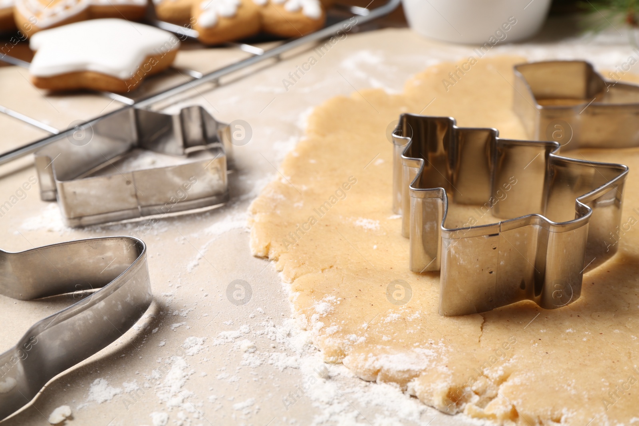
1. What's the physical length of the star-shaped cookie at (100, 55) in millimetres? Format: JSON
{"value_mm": 68}
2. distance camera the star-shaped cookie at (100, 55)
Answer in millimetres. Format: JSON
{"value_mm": 423}
